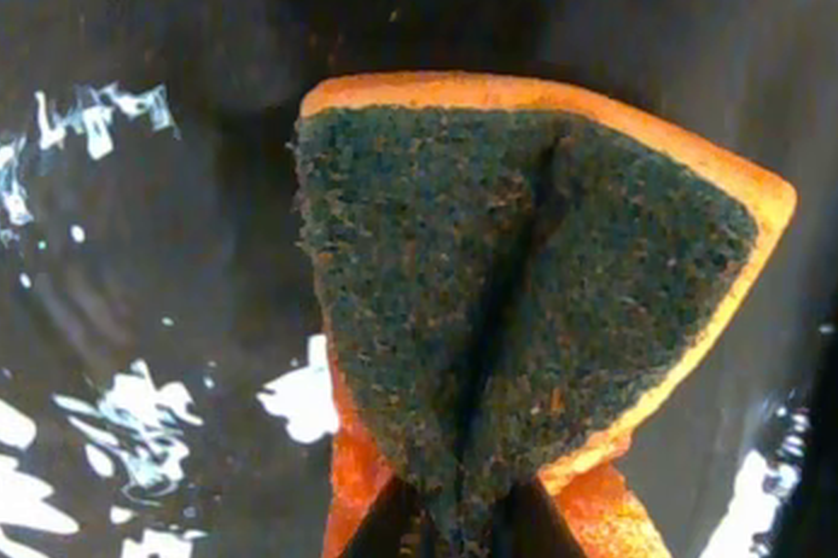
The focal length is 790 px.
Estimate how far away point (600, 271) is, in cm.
9.1
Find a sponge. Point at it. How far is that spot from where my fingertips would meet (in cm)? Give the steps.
Where the fingertips would meet: pixel (452, 503), depth ≈ 9.5 cm
Sponge: pixel (542, 235), depth ≈ 9.4 cm
Forward = object depth - fingertip depth = 9.4 - 9.5 = -0.1 cm
Right of the fingertips ≈ 1.1 cm
Down from the fingertips ≈ -3.3 cm
Straight-line distance = √(forward² + right² + down²) = √((-0.1)² + 1.1² + (-3.3)²) = 3.5 cm
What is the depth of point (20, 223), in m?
0.12
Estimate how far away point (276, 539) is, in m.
0.14
